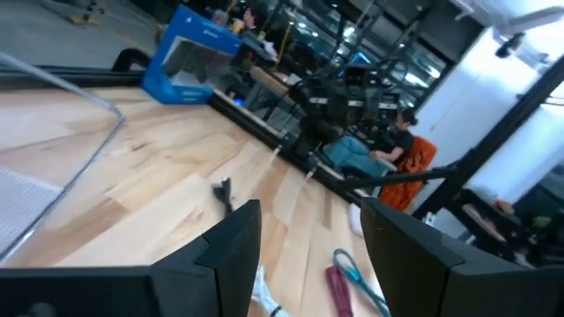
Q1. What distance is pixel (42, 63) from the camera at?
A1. 1939 millimeters

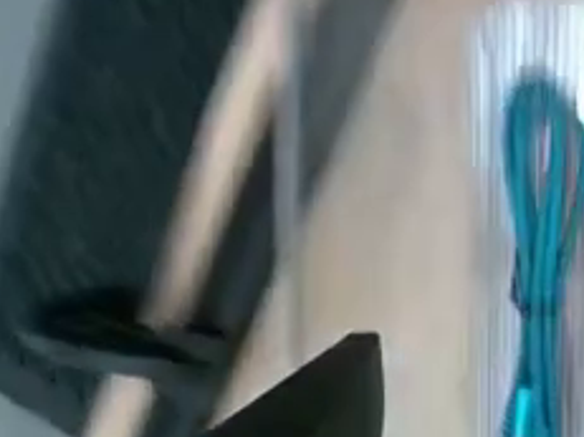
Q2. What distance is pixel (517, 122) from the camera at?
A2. 254 millimeters

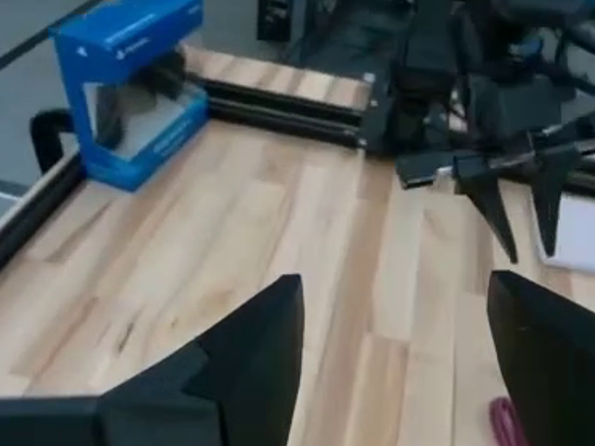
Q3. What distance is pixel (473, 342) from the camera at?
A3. 503 millimeters

